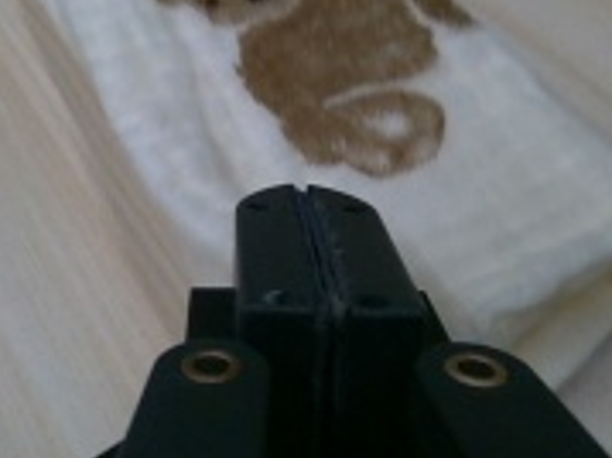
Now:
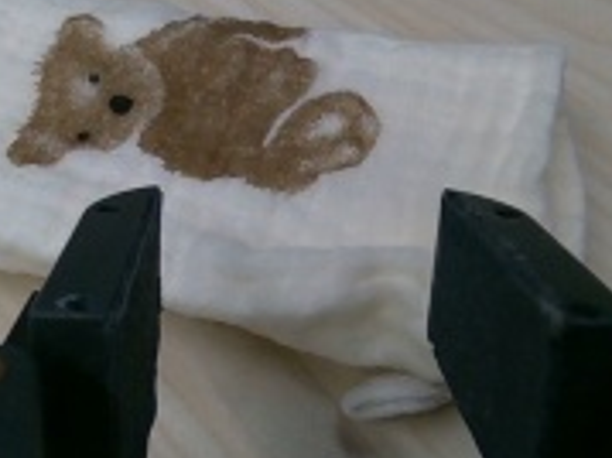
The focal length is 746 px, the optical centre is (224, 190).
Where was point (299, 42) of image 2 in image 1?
moved
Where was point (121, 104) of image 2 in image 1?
moved
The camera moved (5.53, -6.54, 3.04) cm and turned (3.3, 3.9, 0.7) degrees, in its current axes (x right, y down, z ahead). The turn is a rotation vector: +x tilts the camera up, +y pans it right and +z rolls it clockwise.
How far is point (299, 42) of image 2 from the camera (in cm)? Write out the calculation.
Match in image 1: it moved, so can't triangulate
Depth by eye ≈ 16.0 cm
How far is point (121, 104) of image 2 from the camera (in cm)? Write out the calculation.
Match in image 1: it moved, so can't triangulate
Depth by eye ≈ 16.2 cm
